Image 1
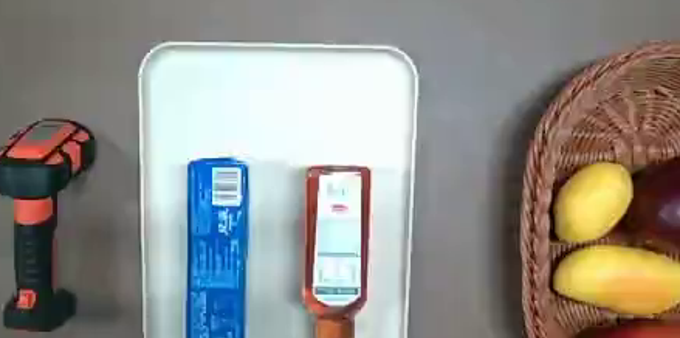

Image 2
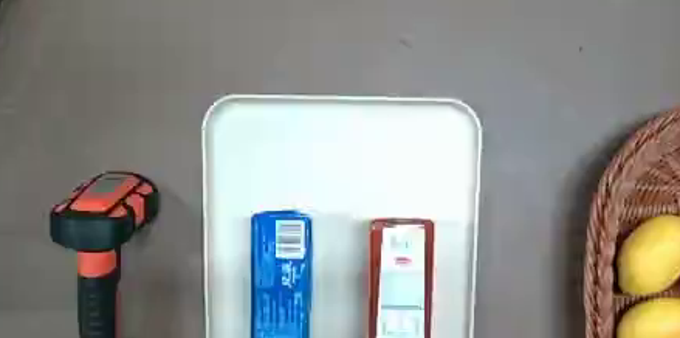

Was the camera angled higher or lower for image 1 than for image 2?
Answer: Lower
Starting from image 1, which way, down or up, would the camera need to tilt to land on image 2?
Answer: Up
